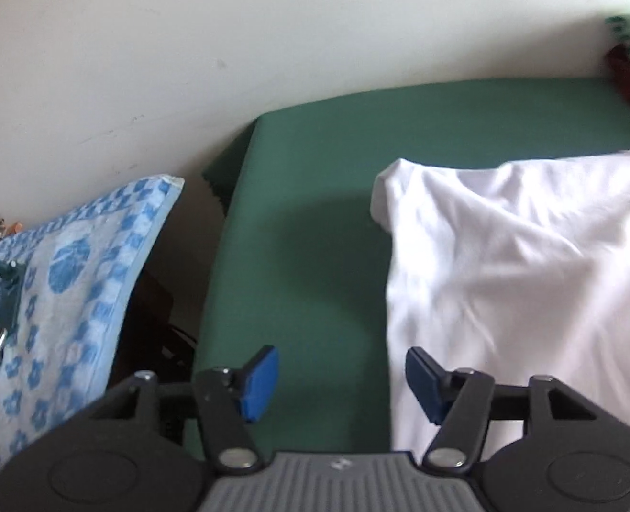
Depth to the white garment at column 548, row 275, please. (Unit: mm) No need to be exact. Reply in plain English.

The white garment at column 548, row 275 sits about 192 mm away.

So how far is the green bed sheet at column 304, row 197 from the white garment at column 548, row 275? (Unit: mm) No need to be exact. Reply in plain English.

Close to 203 mm.

Need depth of the white wall at column 285, row 35 from the camera. (Unit: mm) No need to be exact. Reply in plain English.

The depth is 344 mm.

Check which of the spot at pixel column 463, row 47 and the spot at pixel column 377, row 324 is farther from the camera. Reply in plain English.

The spot at pixel column 463, row 47 is more distant.

Could you work out the distance between the white wall at column 285, row 35 and the blue-and-white patterned cloth at column 69, row 294? (Unit: mm) No need to be exact. Reply in plain English.

Estimated: 370 mm.

From where the camera sits, does the green bed sheet at column 304, row 197 lie nearer than the spot at pixel column 88, row 152? Reply YES or NO.

YES.

